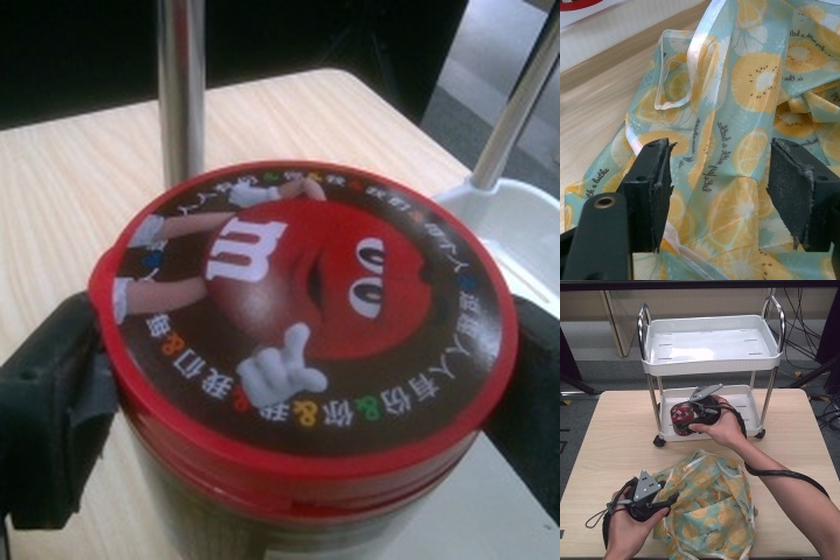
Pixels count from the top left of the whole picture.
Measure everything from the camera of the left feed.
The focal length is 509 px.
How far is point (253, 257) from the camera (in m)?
0.085
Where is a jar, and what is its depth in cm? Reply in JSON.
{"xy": [304, 351], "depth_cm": 7.3}
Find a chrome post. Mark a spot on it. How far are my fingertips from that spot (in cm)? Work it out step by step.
Where the fingertips would meet: at (281, 309), depth ≈ 11.2 cm
Chrome post: at (178, 87), depth ≈ 12.3 cm
Forward = object depth - fingertip depth = 12.3 - 11.2 = 1.1 cm
Right of the fingertips ≈ -2.4 cm
Down from the fingertips ≈ -5.3 cm
Straight-line distance = √(forward² + right² + down²) = √(1.1² + (-2.4)² + (-5.3)²) = 5.9 cm
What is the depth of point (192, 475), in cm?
7.0
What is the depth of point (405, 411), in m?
0.068
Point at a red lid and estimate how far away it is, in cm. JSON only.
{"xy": [309, 316], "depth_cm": 7.8}
